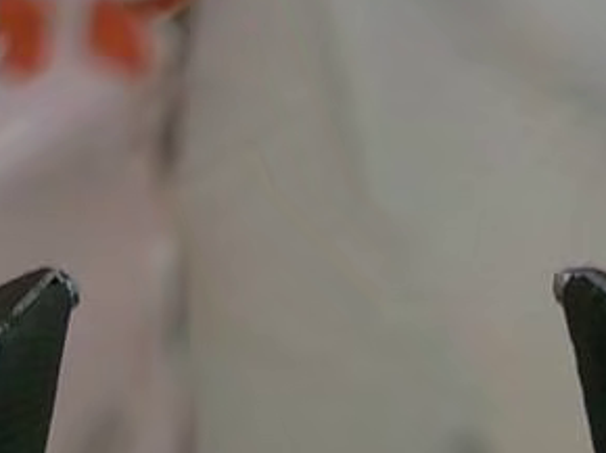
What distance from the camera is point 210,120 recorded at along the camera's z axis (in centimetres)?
28.6

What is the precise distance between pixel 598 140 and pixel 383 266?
6.7 cm

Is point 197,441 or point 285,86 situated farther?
point 285,86

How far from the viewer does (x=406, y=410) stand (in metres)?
0.21

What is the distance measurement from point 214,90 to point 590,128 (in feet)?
0.42

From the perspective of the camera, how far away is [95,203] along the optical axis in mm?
208

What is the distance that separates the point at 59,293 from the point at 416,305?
0.13m

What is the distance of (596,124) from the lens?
0.24 metres

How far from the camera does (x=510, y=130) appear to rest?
24.8cm

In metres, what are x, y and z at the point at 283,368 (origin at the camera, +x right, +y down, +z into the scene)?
(-0.005, 0.037, 0.227)

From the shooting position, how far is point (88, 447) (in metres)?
0.18

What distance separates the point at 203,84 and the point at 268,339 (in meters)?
0.11

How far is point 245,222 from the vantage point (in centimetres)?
25.8

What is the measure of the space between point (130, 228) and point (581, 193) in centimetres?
11.7

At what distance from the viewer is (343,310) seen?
0.761ft

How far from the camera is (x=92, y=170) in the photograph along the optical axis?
8.32 inches

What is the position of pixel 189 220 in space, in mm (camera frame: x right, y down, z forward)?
(-35, -2, 258)

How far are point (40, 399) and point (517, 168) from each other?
16.8cm

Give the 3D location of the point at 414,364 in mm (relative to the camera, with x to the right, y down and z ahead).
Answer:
(27, 33, 213)
